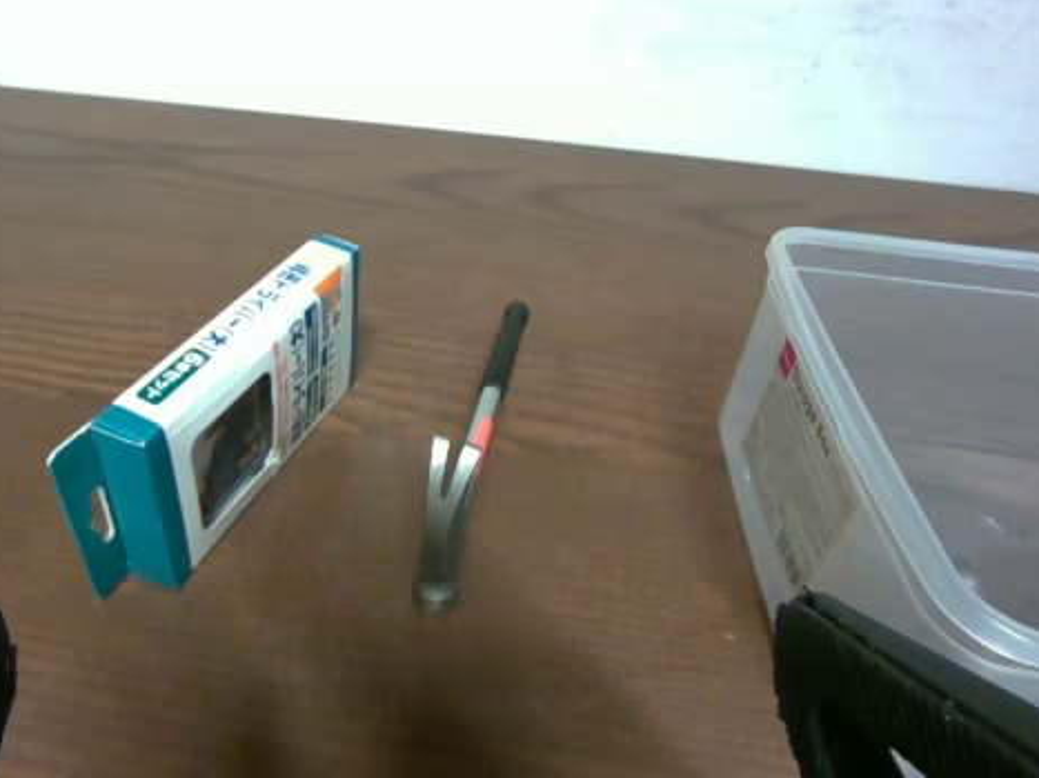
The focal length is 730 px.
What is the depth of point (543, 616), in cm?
26.5
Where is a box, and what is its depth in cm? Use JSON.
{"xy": [161, 470], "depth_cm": 22.4}
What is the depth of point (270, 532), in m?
0.28
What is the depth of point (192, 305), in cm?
39.3
